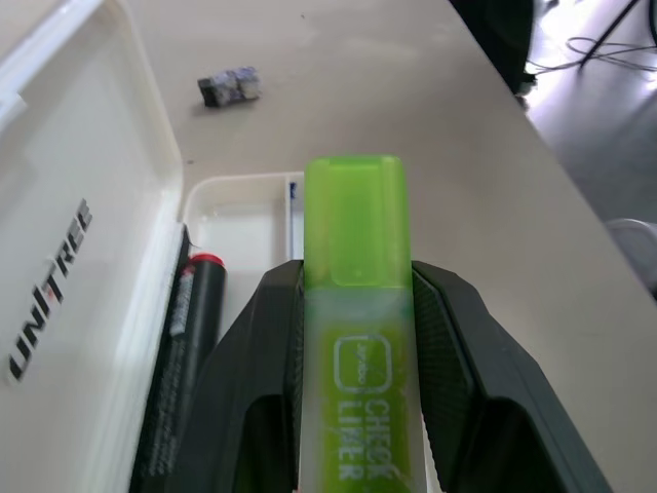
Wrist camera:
The depth of the spot at column 347, row 102 minus the depth of the spot at column 107, row 355 comes out to 15 cm.
The depth of the spot at column 233, row 90 minus the depth of the spot at column 234, row 238 comes out to 8 cm.
The light green highlighter @ column 360, row 307 has a depth from the camera of 8 cm.
Looking through the camera, the spot at column 26, row 222 is about 10 cm away.
